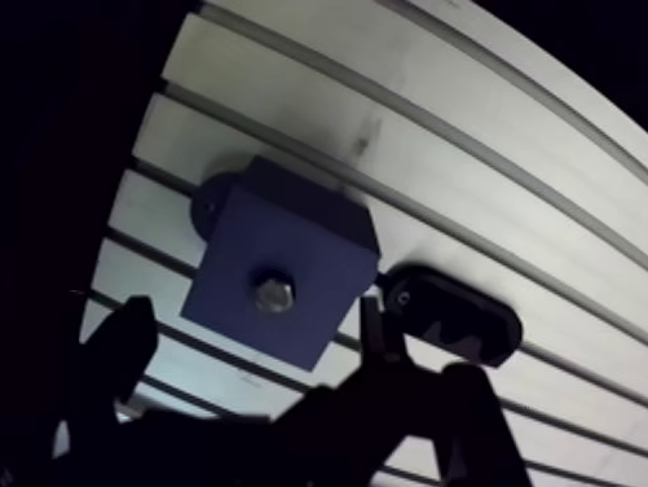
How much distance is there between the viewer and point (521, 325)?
1.027ft

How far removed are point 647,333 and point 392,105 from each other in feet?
0.91

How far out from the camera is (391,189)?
11.69 inches

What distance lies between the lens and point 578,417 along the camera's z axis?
359mm

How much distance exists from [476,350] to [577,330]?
0.323 ft

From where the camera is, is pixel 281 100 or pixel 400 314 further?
pixel 400 314

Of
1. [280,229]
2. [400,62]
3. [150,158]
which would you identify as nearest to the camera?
[280,229]

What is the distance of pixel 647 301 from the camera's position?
317mm

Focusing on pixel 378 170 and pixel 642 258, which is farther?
pixel 642 258

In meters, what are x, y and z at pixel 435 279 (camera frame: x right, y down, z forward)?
(0.069, 0.022, 0.301)

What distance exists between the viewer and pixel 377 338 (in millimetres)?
137

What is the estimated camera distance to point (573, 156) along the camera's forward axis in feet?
0.91

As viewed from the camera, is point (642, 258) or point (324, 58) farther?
point (642, 258)

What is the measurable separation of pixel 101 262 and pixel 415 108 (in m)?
0.22

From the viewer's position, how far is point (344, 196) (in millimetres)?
290

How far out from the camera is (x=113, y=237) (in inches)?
11.98

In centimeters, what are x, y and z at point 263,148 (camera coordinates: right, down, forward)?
(-3.5, -5.5, 28.1)

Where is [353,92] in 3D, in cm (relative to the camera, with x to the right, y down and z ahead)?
(1.6, -8.4, 26.8)

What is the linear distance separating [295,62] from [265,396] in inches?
9.00

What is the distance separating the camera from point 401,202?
0.986 ft

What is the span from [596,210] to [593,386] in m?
0.15

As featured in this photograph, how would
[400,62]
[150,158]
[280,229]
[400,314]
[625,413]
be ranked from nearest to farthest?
[280,229] < [400,62] < [150,158] < [400,314] < [625,413]

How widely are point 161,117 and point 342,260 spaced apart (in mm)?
139
